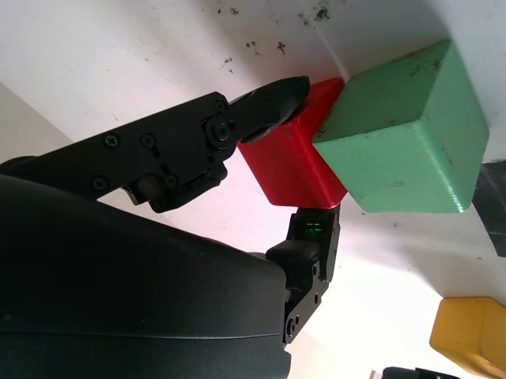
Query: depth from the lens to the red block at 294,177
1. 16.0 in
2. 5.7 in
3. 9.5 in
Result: 2. 5.7 in
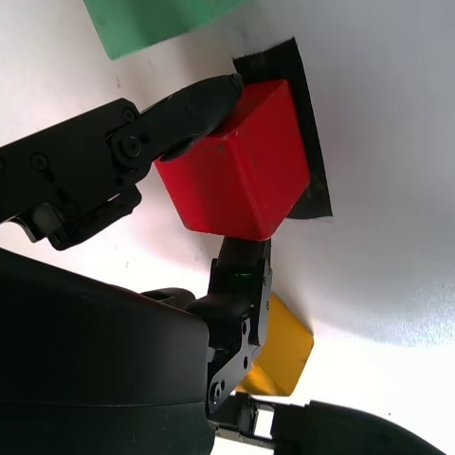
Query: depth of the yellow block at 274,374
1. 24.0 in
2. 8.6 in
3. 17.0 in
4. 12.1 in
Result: 2. 8.6 in
